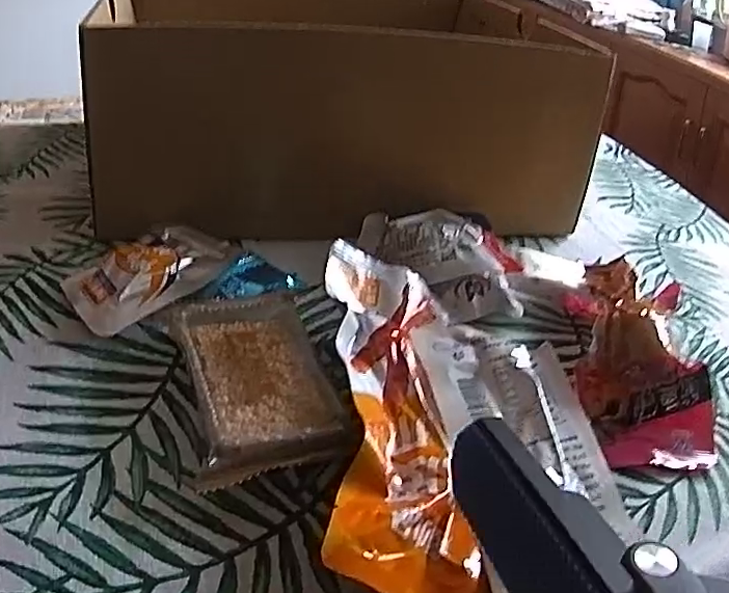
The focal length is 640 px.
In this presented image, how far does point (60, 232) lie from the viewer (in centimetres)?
32.6

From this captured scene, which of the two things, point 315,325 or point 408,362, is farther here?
point 315,325

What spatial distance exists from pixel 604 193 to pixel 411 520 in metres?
0.371

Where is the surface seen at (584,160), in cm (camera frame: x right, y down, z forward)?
(14.0, -7.9, 37.5)

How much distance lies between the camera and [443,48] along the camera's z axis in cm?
30.7

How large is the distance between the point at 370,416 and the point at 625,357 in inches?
4.95

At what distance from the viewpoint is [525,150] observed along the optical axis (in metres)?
0.358

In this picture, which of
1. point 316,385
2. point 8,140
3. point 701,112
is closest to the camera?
point 316,385

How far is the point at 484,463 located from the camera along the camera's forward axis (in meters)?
0.104

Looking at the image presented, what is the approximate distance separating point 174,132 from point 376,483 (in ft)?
0.649

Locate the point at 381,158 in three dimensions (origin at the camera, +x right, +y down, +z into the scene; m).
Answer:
(0.010, -0.073, 0.337)

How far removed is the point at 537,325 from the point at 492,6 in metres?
0.288

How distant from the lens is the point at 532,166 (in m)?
0.367

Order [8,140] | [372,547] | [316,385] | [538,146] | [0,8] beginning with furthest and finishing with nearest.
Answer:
1. [0,8]
2. [8,140]
3. [538,146]
4. [316,385]
5. [372,547]

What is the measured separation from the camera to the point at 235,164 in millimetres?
317

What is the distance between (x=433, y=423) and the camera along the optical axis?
0.736 feet

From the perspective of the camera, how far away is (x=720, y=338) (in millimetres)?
333

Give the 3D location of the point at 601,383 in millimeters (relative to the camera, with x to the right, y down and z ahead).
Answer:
(105, 39, 265)

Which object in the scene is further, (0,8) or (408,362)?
(0,8)

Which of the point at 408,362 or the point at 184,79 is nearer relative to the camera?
the point at 408,362

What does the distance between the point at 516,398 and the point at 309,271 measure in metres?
0.134

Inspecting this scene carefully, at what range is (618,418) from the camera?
0.856 feet

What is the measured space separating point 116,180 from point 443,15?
348mm
